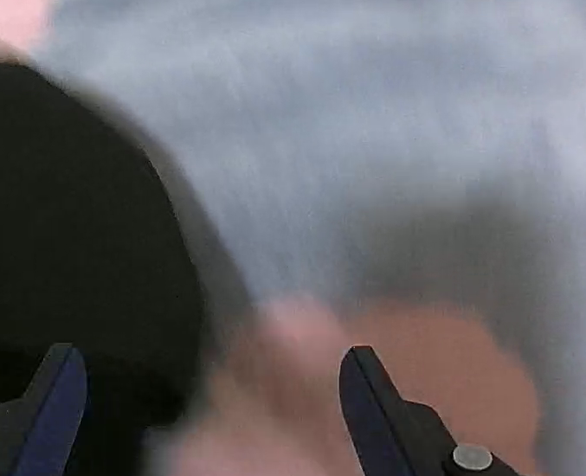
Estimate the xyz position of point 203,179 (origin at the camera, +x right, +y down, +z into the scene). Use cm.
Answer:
(-4.4, -2.9, 26.3)

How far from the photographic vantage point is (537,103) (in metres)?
0.252

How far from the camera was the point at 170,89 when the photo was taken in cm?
28.9

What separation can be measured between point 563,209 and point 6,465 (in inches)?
9.42

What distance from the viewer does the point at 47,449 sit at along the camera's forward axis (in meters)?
0.086

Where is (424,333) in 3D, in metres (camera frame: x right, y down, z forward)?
(0.055, 0.039, 0.215)

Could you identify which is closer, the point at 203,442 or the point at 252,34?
the point at 203,442

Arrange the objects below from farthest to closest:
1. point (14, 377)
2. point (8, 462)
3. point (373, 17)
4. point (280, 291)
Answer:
point (373, 17)
point (280, 291)
point (14, 377)
point (8, 462)

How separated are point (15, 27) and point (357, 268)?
30.6 centimetres

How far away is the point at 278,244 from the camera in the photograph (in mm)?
243

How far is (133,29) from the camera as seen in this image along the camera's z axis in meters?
0.314

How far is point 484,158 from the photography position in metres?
0.246

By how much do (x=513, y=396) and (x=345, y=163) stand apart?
0.434 ft

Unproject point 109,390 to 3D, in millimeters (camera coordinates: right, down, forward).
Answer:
(-70, 60, 192)

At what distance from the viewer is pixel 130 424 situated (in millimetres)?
197

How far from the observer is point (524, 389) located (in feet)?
0.654

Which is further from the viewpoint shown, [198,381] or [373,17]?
[373,17]

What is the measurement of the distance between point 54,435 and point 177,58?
0.833ft

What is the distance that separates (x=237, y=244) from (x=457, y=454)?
0.574 feet

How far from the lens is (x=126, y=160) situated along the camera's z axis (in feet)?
0.788

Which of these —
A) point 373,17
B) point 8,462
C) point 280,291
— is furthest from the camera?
point 373,17

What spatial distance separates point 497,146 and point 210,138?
146 mm

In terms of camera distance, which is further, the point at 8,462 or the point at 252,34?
the point at 252,34
